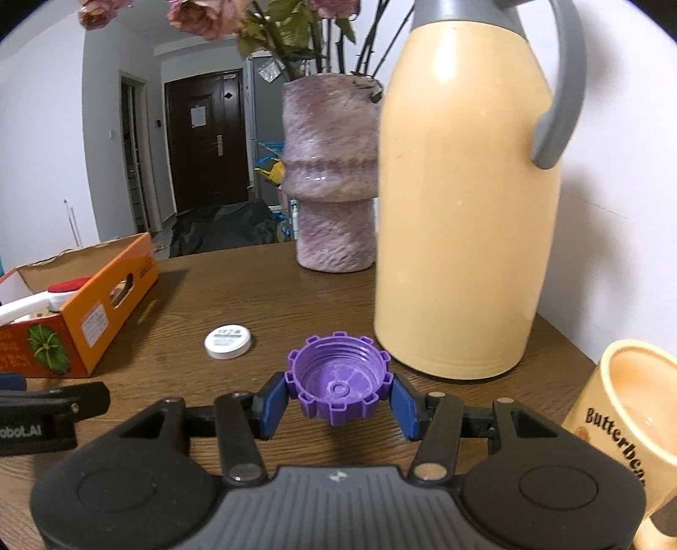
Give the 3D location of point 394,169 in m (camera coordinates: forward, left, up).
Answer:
(0.189, -0.036, 0.088)

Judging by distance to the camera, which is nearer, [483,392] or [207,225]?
[483,392]

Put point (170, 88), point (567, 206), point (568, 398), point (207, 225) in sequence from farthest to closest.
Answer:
point (170, 88) > point (207, 225) > point (567, 206) > point (568, 398)

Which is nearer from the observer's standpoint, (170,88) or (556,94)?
(556,94)

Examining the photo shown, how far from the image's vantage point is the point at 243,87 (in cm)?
349.1

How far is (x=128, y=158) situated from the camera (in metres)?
2.719

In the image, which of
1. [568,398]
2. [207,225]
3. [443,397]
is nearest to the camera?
[443,397]

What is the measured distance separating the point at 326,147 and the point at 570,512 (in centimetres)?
34.1

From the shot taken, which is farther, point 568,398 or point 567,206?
point 567,206

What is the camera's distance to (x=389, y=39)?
0.667m

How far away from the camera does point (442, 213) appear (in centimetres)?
17.5

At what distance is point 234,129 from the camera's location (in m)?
3.777

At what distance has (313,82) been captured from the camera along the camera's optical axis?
269 mm

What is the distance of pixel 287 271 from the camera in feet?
1.326

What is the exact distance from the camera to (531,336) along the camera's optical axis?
26.2cm

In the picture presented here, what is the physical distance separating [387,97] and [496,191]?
101mm

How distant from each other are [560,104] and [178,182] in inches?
191.14

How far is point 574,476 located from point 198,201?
15.992ft

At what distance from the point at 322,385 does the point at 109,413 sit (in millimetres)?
181

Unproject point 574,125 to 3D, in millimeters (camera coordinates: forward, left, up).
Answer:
(107, -120, 92)

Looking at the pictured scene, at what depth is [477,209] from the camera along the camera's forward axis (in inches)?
6.42

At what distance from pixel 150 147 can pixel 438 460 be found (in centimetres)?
440.3

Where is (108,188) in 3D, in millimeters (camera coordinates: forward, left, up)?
(2217, 2182, 1093)
